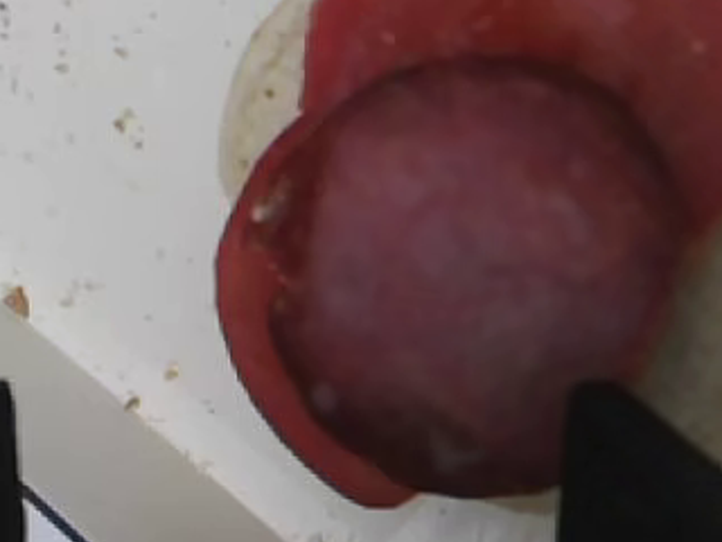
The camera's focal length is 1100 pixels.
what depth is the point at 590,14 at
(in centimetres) 13.6 centimetres
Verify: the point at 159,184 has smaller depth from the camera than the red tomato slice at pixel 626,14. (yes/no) No
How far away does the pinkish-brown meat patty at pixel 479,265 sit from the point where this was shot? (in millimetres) 139 millimetres
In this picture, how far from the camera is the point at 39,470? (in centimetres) 19.9 centimetres
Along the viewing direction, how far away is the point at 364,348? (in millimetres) 149 millimetres
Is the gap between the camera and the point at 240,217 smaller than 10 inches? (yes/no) Yes
